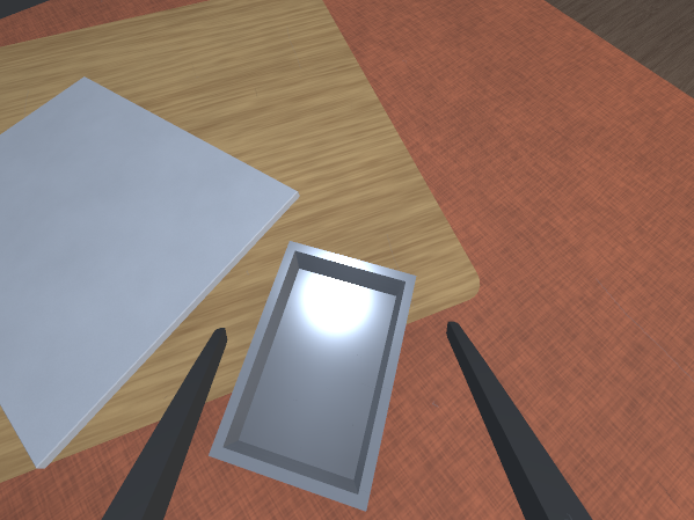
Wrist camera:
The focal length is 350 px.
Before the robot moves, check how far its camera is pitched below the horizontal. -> 69°
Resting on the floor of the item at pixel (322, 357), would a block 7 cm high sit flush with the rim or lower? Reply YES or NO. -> NO
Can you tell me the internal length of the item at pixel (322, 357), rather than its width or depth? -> 11 cm
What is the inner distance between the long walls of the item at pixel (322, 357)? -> 7 cm
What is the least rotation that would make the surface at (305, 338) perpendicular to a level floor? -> 90°
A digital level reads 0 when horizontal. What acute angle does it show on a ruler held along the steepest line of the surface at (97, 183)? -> 13°
